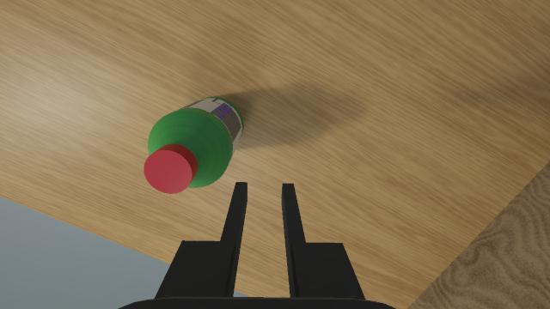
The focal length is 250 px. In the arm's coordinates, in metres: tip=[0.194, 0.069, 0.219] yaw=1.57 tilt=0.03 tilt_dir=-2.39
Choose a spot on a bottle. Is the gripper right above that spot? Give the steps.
Bottle: at (192, 145)
Going straight down, the gripper lands at: (269, 121)
Offset right in the image ≈ -0.051 m
Offset up in the image ≈ 0.005 m, after correcting for the viewing angle (in raw pixels, the point is below the landing spot)
Image right, in the arm's axes = (cos(yaw), sin(yaw)) = (cos(1.57), sin(1.57)) = (0.001, 1.000)
Image up, in the arm's axes = (-sin(yaw), cos(yaw)) = (-1.000, 0.001)
Move = offset right * image right + offset up * image up = -0.051 * (0.001, 1.000) + 0.005 * (-1.000, 0.001) = (-0.005, -0.051) m
Target = tip + move = (0.194, 0.069) + (-0.005, -0.051) = (0.189, 0.018) m
Distance to move = sqrt((-0.005)^2 + (-0.051)^2) = 0.051 m
Lined up (within 0.02 m)? 0.051 >= 0.02, so no
